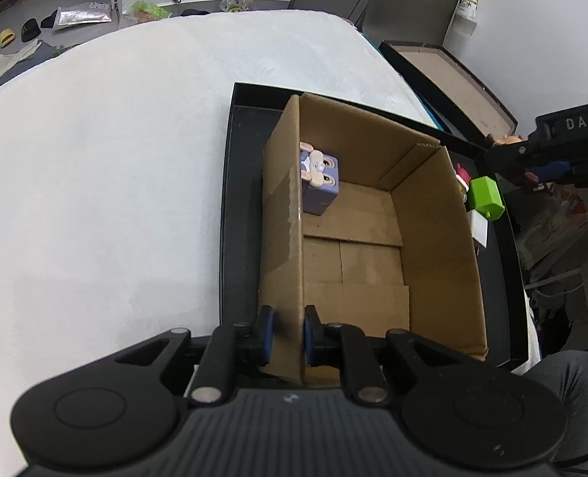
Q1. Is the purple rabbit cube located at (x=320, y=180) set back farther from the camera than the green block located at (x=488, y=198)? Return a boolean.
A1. false

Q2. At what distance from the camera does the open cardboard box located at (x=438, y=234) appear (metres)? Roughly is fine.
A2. 0.23 m

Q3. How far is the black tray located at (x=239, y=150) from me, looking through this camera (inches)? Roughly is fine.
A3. 11 in

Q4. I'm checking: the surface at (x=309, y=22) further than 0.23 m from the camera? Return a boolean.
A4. true

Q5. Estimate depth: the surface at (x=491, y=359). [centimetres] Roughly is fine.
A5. 30 cm

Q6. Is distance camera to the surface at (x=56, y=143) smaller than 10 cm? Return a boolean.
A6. false

